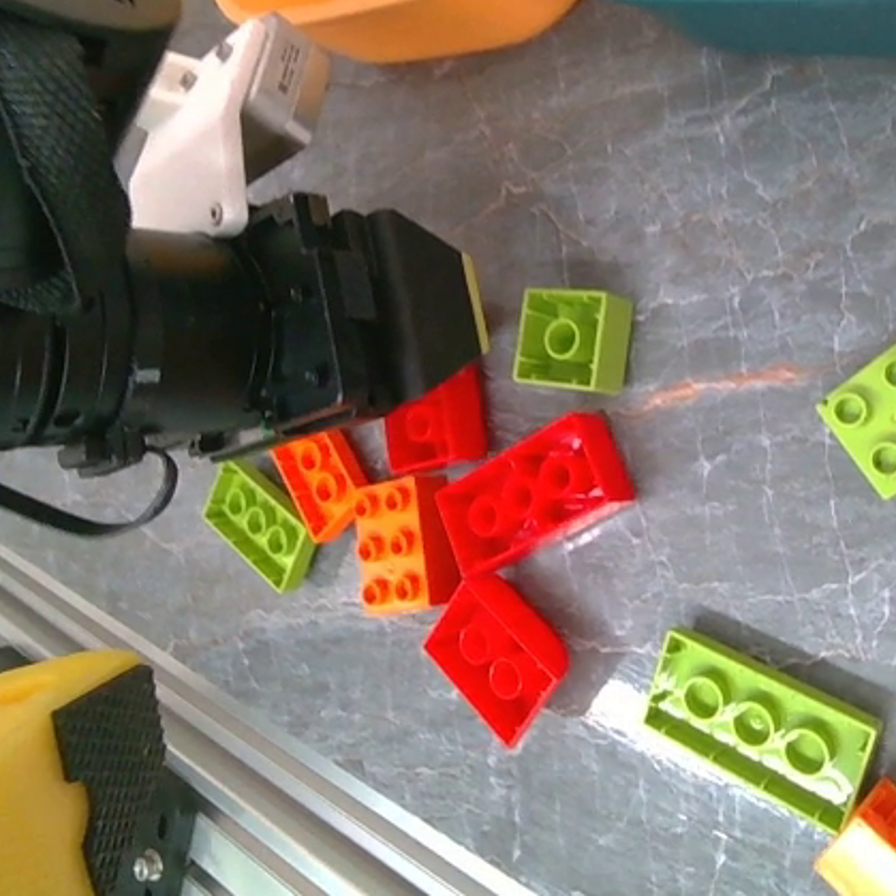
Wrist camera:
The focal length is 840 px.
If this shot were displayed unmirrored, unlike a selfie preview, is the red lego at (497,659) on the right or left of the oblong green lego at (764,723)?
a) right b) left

b

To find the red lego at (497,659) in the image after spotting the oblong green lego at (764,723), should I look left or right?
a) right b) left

b

